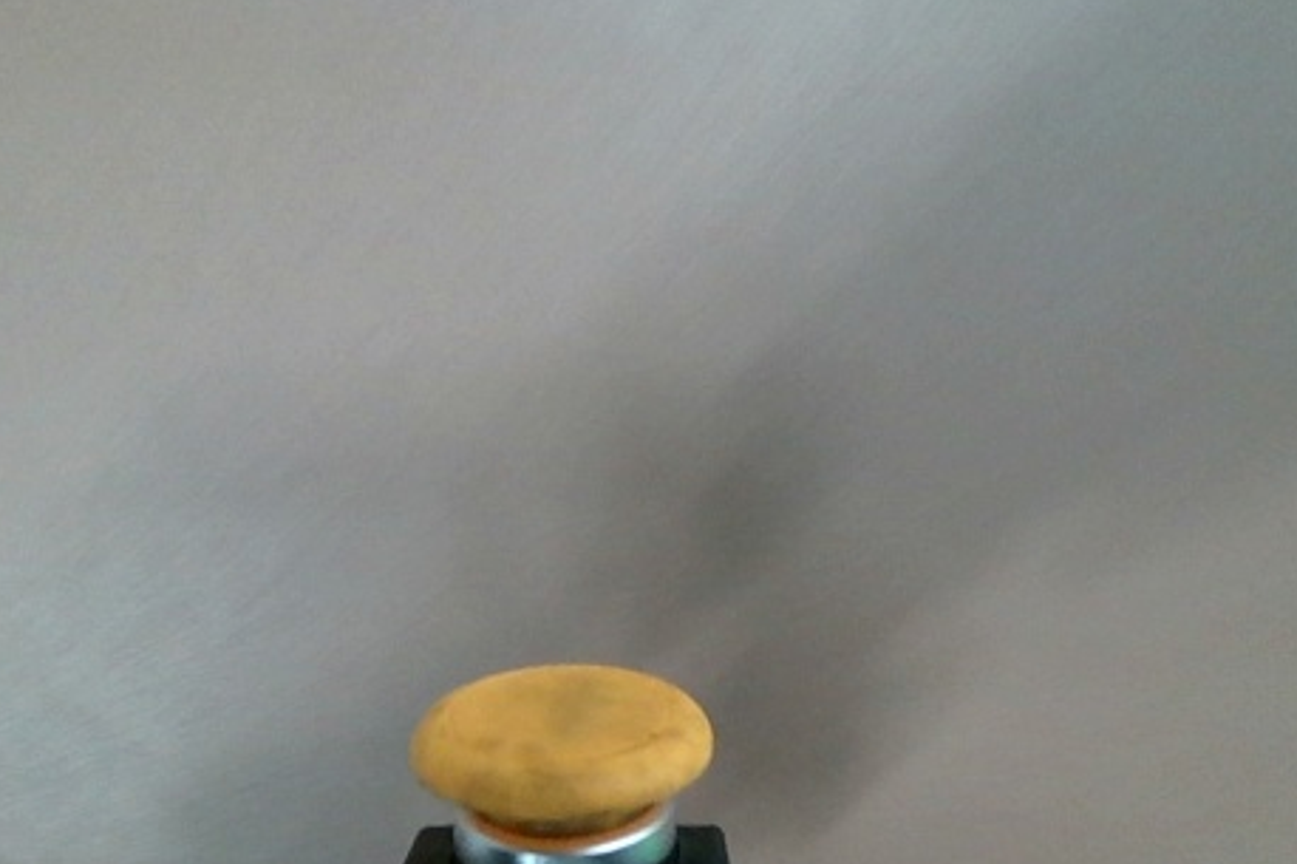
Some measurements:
1. Compute the depth of the orange-yellow cap at (567, 746) in camera coordinates. In cm, please.
About 13.1 centimeters.
2. In the real world, how long is the orange-yellow cap at (567, 746) (cm)?
About 3.7 centimeters.
